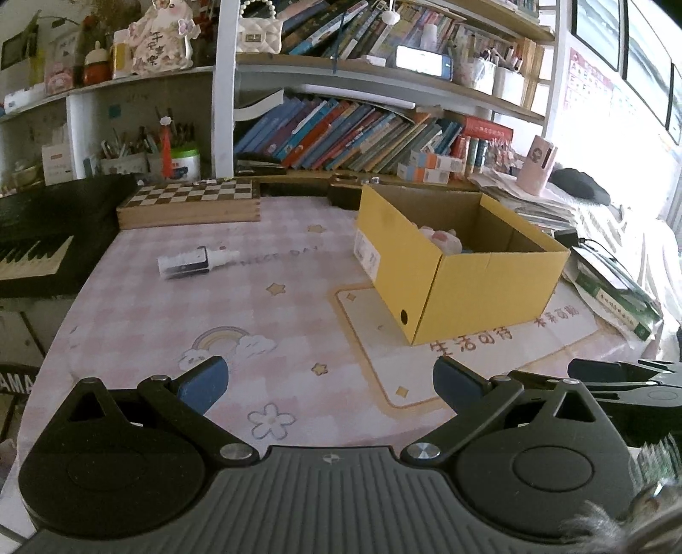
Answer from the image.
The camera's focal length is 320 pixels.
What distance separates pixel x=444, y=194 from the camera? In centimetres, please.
47.2 centimetres
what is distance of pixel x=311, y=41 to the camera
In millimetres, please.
559 millimetres
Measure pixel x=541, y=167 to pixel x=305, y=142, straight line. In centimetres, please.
61.3 centimetres
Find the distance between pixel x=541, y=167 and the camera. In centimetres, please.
65.5 centimetres
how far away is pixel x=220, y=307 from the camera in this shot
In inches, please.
14.2 inches
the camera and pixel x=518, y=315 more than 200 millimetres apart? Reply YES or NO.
YES
